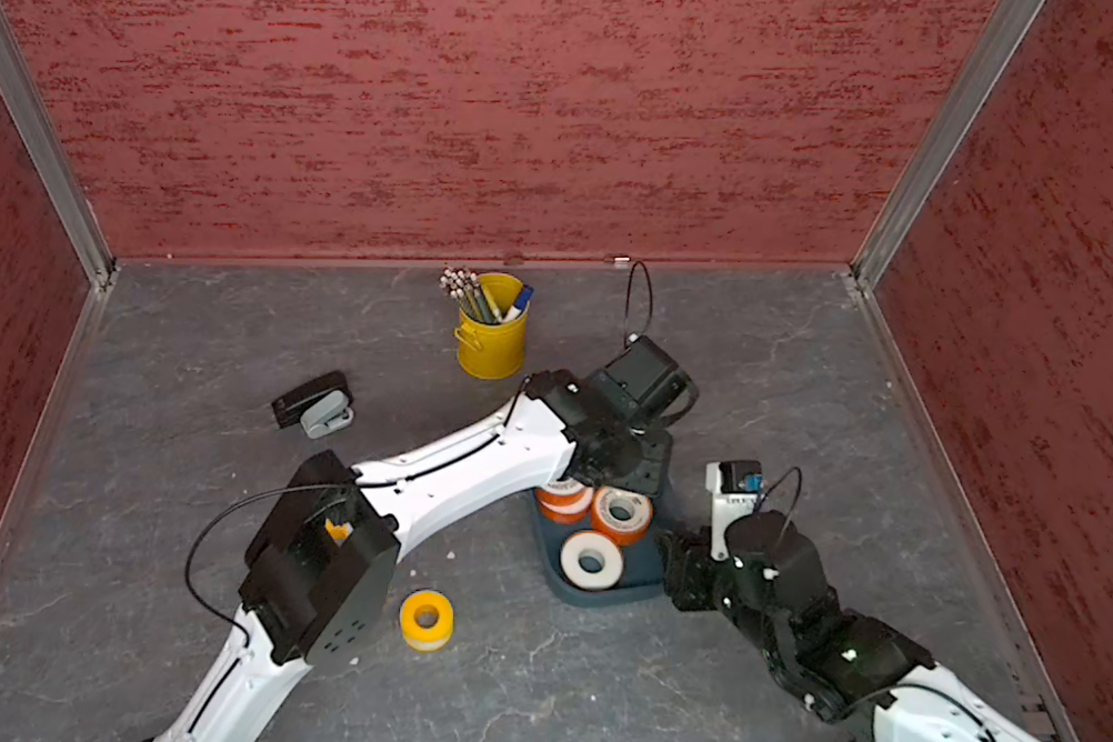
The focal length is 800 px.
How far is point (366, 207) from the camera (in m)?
1.180
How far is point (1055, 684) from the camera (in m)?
0.896
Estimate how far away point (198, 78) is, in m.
1.018
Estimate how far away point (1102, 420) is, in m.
0.832
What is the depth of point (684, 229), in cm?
122.2
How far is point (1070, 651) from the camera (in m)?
0.867
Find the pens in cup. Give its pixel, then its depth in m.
(462, 283), 0.979 m
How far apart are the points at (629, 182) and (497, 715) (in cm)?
72.5
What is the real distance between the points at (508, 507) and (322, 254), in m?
0.516
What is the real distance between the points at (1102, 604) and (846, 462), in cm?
28.1
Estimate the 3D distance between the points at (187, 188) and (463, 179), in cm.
40.2
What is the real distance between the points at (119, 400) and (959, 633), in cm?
105.3
